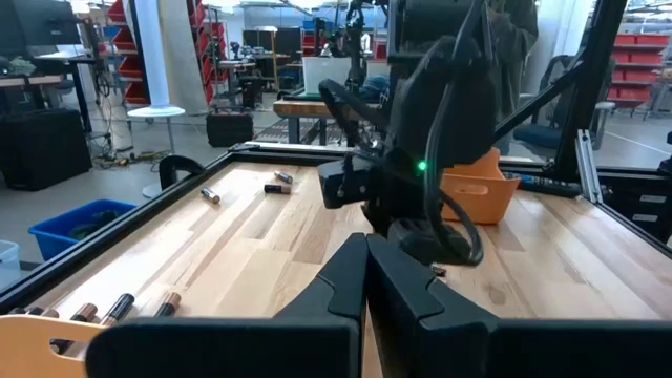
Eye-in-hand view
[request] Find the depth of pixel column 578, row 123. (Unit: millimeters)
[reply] 670 millimeters
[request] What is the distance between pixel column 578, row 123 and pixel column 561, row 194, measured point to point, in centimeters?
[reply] 15.3 centimeters
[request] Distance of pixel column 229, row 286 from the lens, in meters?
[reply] 0.374 meters
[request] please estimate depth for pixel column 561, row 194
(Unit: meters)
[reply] 0.643 meters
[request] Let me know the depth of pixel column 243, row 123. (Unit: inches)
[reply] 138.6 inches
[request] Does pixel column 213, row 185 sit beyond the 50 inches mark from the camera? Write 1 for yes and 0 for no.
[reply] 0
